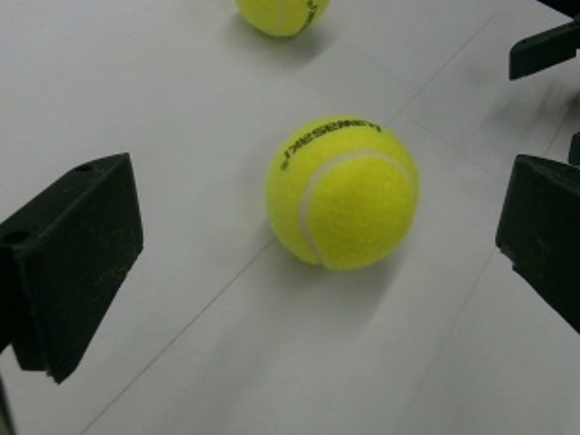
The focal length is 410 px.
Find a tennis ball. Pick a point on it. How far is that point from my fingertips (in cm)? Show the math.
Where the fingertips would meet: at (311, 191), depth ≈ 10.8 cm
Tennis ball: at (341, 177), depth ≈ 15.1 cm
Ahead = object depth - fingertip depth = 15.1 - 10.8 = 4.3 cm
Right of the fingertips ≈ 1.3 cm
Down from the fingertips ≈ -0.7 cm
Straight-line distance = √(ahead² + right² + down²) = √(4.3² + 1.3² + (-0.7)²) = 4.5 cm
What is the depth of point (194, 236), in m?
0.193
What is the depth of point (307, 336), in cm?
17.8
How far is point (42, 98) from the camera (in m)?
0.220
